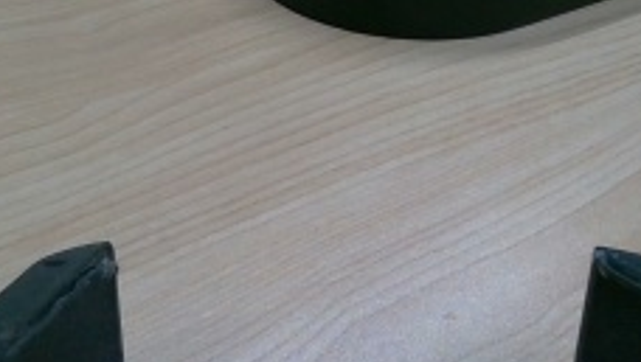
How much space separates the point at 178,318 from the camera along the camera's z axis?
149mm

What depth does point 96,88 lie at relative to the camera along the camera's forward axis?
0.218 meters

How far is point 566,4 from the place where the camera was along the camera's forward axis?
0.261m

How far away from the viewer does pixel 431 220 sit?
17.7 centimetres

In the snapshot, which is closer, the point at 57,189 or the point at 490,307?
the point at 490,307

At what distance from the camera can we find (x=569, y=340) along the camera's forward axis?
14.9 centimetres

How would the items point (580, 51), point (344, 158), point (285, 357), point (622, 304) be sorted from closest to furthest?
point (622, 304), point (285, 357), point (344, 158), point (580, 51)

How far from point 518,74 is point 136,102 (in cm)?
13.9

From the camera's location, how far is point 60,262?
3.42 inches

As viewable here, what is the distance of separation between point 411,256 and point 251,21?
0.134 m

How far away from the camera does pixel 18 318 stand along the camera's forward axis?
7.0cm

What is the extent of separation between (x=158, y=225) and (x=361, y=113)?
8.1 centimetres

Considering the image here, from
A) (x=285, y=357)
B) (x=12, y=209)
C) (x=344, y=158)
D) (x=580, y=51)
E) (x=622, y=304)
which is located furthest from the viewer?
(x=580, y=51)

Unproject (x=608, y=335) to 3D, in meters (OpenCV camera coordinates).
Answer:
(0.041, 0.022, 0.088)

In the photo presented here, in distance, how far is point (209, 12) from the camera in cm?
26.0

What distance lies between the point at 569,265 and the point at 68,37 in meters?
0.199

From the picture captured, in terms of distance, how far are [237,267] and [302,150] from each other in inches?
2.03

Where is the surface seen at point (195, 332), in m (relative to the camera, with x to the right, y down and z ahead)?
(-0.031, 0.037, 0.146)

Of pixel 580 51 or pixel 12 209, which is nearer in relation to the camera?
pixel 12 209

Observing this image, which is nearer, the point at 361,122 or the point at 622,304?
the point at 622,304

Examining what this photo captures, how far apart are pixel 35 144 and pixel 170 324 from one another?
8.7 centimetres

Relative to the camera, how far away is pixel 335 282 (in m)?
0.159

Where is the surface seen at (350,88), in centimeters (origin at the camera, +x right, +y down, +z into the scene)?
(1.0, -3.3, 22.4)
